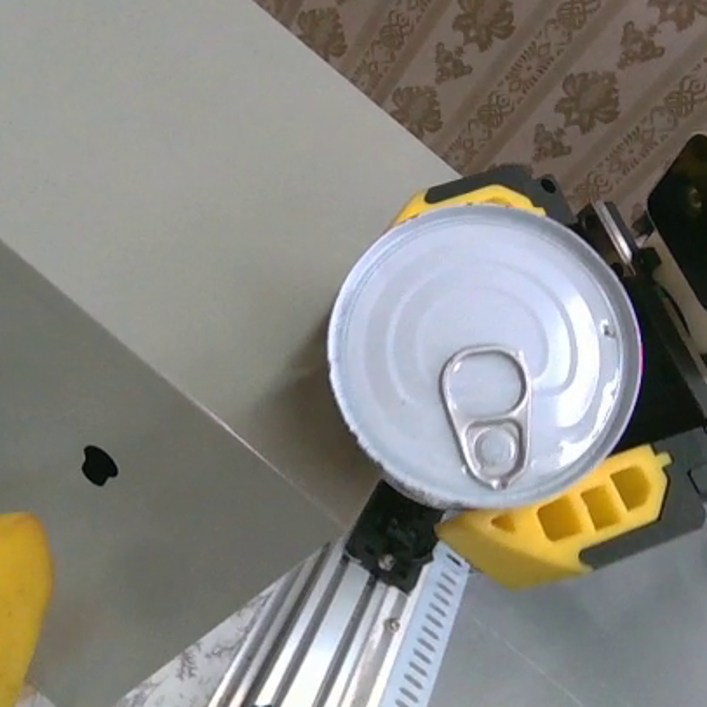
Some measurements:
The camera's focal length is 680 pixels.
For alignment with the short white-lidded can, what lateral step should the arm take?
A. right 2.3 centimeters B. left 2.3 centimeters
A
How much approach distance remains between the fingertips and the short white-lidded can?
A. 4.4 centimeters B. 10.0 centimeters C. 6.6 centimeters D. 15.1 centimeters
C
